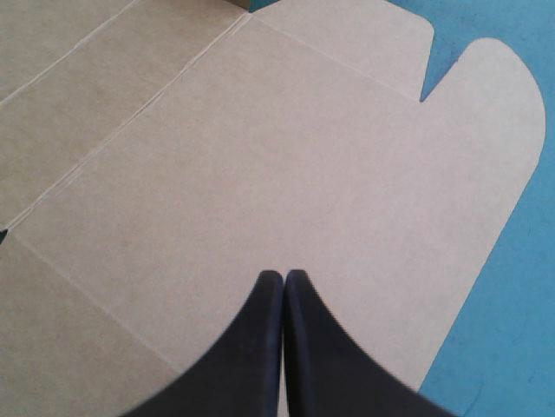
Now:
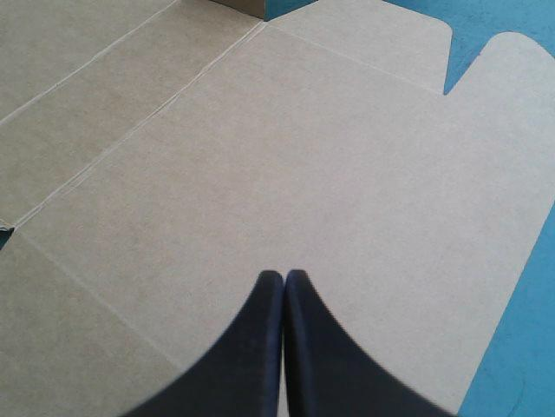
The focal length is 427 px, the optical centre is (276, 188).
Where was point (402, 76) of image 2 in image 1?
[382, 79]
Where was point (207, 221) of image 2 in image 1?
[193, 225]
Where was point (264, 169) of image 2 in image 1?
[248, 174]
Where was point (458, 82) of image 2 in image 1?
[434, 89]
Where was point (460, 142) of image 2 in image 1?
[431, 150]
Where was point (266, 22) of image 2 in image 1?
[251, 13]
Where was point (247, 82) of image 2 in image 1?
[232, 81]
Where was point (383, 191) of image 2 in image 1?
[358, 198]
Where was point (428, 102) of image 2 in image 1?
[405, 108]
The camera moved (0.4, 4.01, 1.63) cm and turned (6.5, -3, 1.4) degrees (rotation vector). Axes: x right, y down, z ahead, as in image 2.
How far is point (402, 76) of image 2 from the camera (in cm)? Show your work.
Match in image 1: (382, 79)
Lens distortion: small
With the camera's turn undone = (382, 79) rotated by (-6.5, 3, -1.4) degrees = (401, 125)
Parallax in y = 125 - 76 = 49 px
Pixels from centre = 125 - 188 = -63 px
Depth = (focal length · move down - pixels from centre · move ahead) / parallax = (427 · 4.01 - (-63) · 1.63) / 49 = (1712.27 - (-102.69)) / 49 = 1814.96 / 49 = 37.0 cm
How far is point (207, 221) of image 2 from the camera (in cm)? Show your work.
Match in image 1: (193, 225)
Lens distortion: small
With the camera's turn undone = (193, 225) rotated by (-6.5, 3, -1.4) degrees = (216, 276)
Parallax in y = 276 - 221 = 55 px
Pixels from centre = 276 - 188 = 88 px
Depth = (focal length · move down - pixels from centre · move ahead) / parallax = (427 · 4.01 - 88 · 1.63) / 55 = (1712.27 - 143.44) / 55 = 1568.83 / 55 = 28.5 cm
